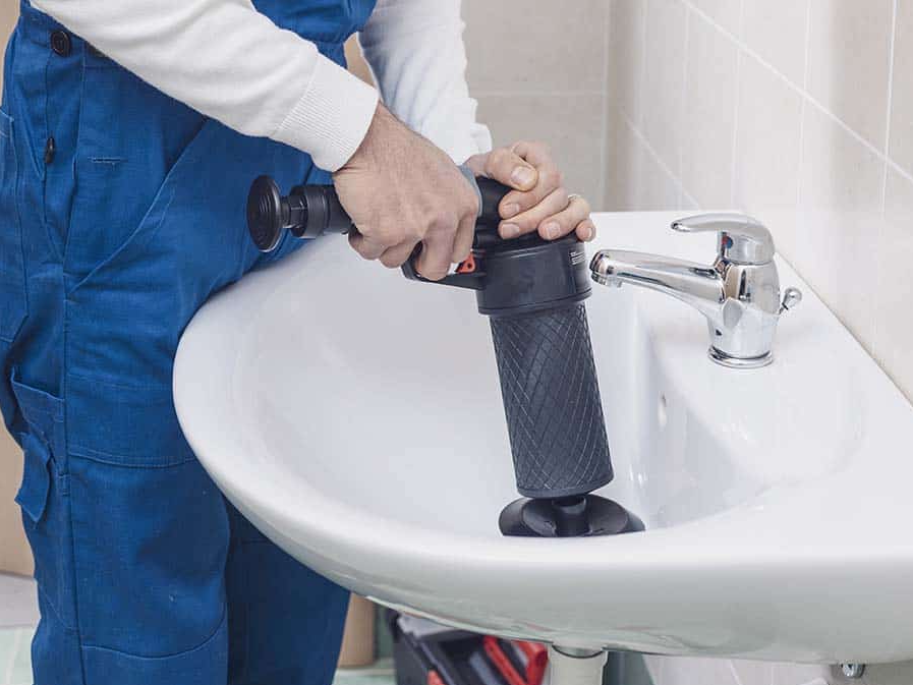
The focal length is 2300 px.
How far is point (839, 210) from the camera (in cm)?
186.6
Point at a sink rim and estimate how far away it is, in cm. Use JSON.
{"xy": [578, 555], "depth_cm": 149.0}
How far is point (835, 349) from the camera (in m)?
1.82
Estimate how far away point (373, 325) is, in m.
2.01
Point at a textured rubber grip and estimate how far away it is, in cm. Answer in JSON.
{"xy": [551, 401], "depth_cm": 177.1}
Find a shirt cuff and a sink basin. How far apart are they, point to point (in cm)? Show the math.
Shirt cuff: at (330, 116), depth ≈ 175.0 cm
Sink basin: at (688, 457), depth ≈ 179.8 cm
Difference across the image ≈ 38.1 cm
Depth difference = 179.8 − 175.0 = 4.8 cm
Distance = √(difference across the image² + depth difference²) = √(38.1² + 4.8²) = 38.4 cm
